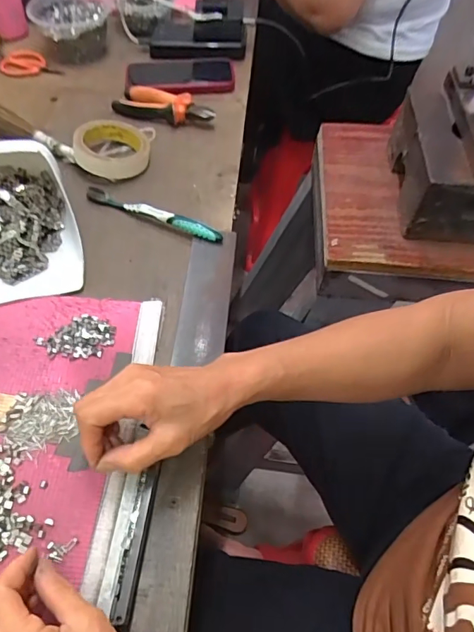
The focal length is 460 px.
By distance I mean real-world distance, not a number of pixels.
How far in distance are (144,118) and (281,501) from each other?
82.9 centimetres

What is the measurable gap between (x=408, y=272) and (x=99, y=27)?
63.1cm

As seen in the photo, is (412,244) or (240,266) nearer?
(412,244)

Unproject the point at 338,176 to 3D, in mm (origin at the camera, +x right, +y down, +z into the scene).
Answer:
(131, -184, 718)

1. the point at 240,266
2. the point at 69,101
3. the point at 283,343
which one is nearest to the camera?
the point at 283,343

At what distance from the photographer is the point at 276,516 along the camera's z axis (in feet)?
3.35

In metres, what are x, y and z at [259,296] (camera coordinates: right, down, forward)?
(0.039, -0.030, 1.047)

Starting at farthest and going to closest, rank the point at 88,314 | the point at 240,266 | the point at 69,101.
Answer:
the point at 240,266
the point at 69,101
the point at 88,314

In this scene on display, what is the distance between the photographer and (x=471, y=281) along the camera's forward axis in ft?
2.05

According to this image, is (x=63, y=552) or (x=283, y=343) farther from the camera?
(x=283, y=343)

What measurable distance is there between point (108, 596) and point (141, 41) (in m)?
0.86

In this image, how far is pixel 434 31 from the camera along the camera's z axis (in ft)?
3.68

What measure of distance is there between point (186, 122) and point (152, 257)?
0.27m

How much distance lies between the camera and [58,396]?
395mm

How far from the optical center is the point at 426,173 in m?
0.60

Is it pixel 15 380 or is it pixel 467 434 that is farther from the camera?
pixel 467 434

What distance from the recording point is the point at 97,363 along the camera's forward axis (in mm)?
424

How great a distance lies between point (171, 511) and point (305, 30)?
0.97 m

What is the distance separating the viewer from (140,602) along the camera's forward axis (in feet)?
1.01

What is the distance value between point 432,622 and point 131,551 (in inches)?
9.27

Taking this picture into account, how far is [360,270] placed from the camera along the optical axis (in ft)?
2.03

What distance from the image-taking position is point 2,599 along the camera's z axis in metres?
0.23

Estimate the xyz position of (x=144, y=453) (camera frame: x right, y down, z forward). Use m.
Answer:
(-0.068, 0.101, 0.315)
